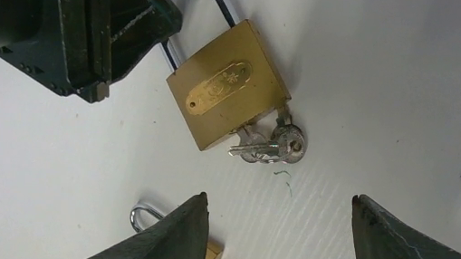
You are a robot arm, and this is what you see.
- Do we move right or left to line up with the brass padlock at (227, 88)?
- Left
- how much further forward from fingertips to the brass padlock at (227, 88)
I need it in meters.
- Roughly 0.09 meters
